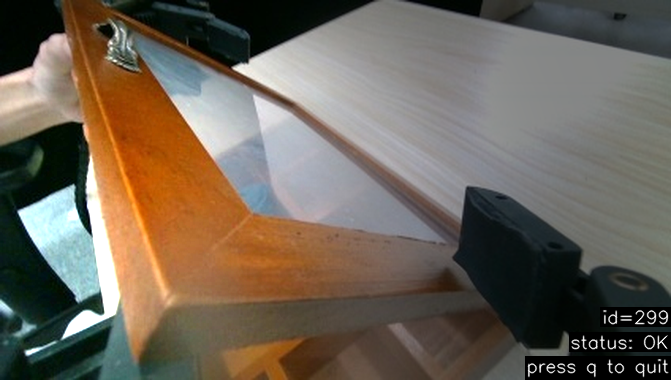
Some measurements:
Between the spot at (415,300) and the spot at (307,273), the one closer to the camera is the spot at (307,273).
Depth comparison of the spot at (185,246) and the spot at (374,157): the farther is the spot at (374,157).
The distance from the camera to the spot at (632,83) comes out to 356 mm.
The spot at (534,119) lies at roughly 347 mm from the camera.
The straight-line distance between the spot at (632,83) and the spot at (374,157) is 280 mm.
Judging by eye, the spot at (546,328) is 79 mm from the camera.
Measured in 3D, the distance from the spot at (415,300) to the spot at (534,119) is 329 mm.
